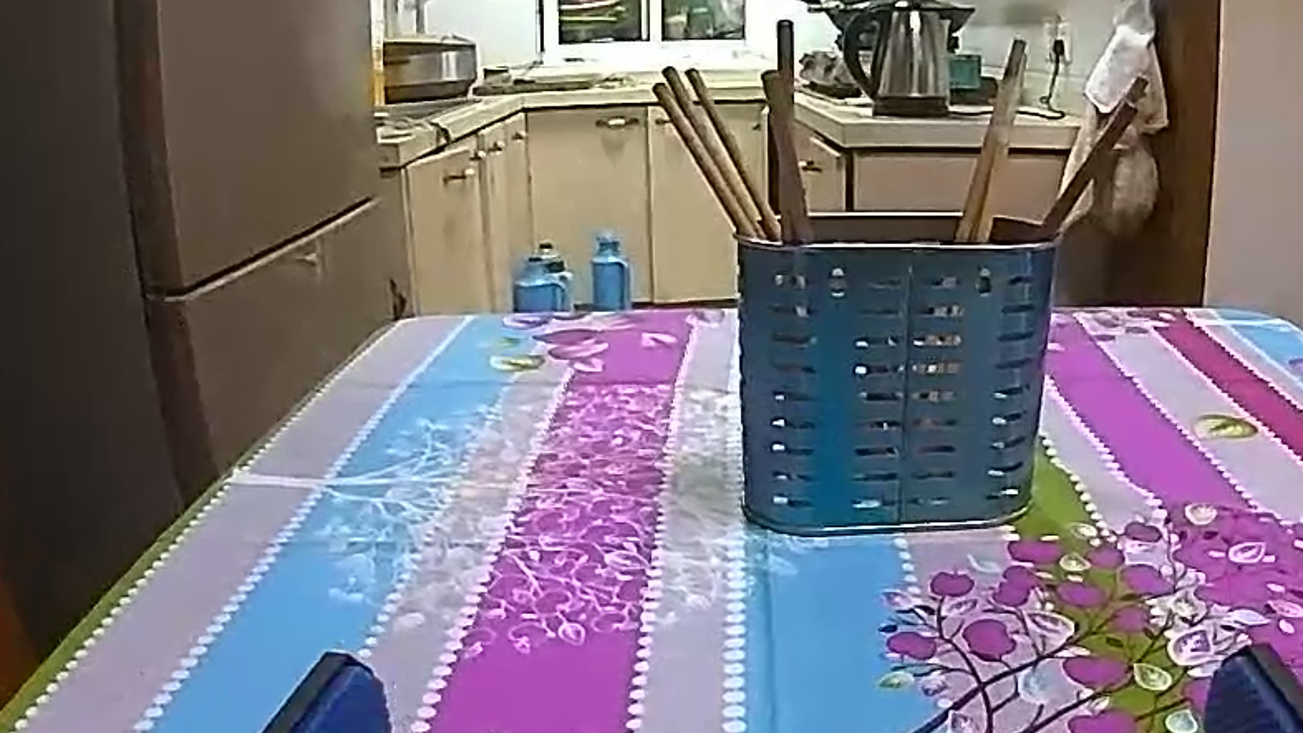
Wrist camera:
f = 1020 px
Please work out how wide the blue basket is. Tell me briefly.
5.8 inches, roughly.
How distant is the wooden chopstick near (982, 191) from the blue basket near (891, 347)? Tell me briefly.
Somewhere around 4.1 inches.
